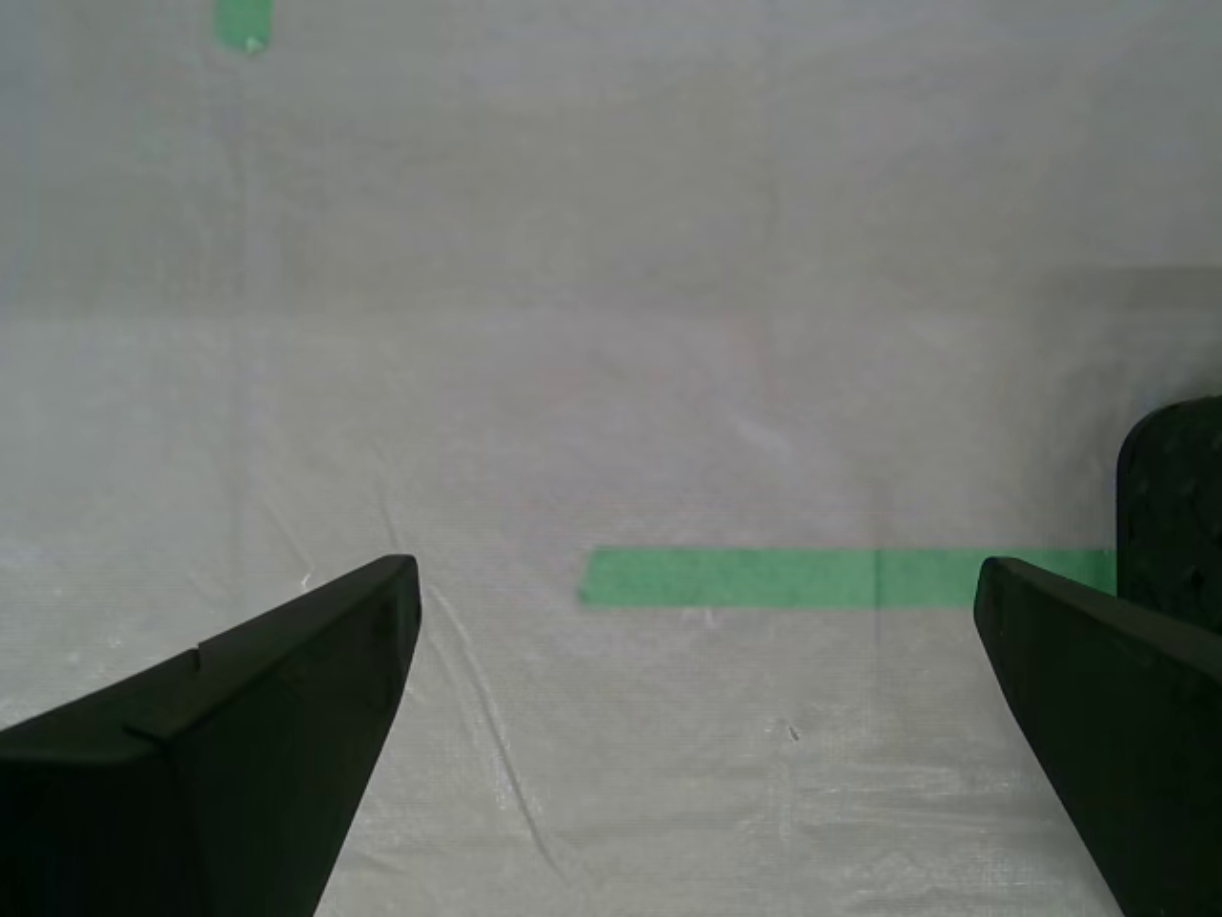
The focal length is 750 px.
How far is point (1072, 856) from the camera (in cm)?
24.2
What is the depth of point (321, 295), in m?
0.24
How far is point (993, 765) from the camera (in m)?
0.24
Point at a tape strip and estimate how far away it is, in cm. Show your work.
Location: (625, 577)
Endpoints: (585, 577), (1114, 579)
Size in pixels = √((1114 - 585)² + (579 - 577)²) = 529 px
Physical size ≈ 17.4 cm
Depth = focal length · physical size / size in pixels = 750 · 17.4 / 529 = 24.7 cm
